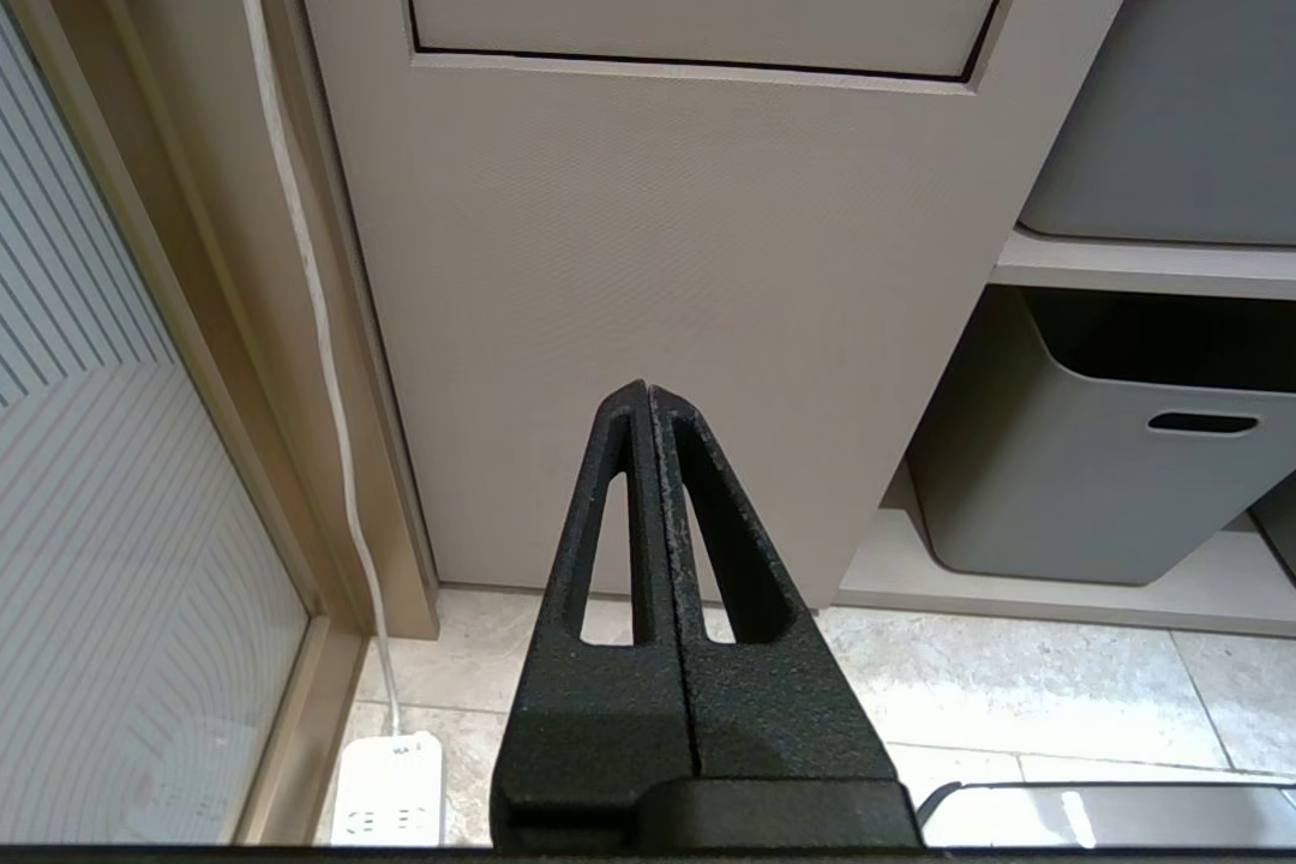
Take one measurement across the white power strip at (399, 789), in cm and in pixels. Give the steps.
Real span ≈ 9.6 cm
Edge pixels: (336, 789), (442, 789)
Span in the image = 442 - 336 = 106 px
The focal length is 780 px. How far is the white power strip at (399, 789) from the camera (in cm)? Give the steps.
Depth = focal length × real span / span in the image = 780 × 9.6 / 106 = 70.6 cm
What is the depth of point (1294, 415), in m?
0.596
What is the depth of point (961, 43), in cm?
40.8
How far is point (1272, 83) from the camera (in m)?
0.426
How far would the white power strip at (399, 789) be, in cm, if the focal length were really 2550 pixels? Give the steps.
Depth = focal length × real span / span in the image = 2550 × 9.6 / 106 = 230.9 cm
